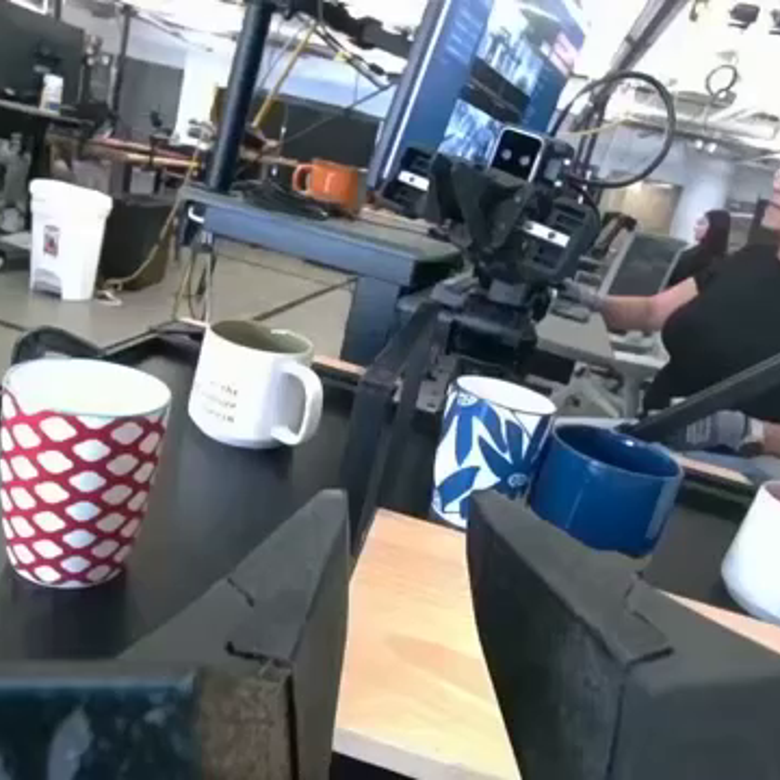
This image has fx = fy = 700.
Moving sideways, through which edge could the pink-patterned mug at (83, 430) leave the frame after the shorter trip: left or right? Left
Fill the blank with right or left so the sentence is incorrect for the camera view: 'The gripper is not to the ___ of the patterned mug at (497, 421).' Left
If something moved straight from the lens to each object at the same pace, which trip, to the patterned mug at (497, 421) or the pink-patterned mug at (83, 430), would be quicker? The pink-patterned mug
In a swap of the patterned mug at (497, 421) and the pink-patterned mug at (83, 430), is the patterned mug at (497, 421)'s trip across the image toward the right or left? Left
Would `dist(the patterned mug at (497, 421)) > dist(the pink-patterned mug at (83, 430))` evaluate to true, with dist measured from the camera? Yes
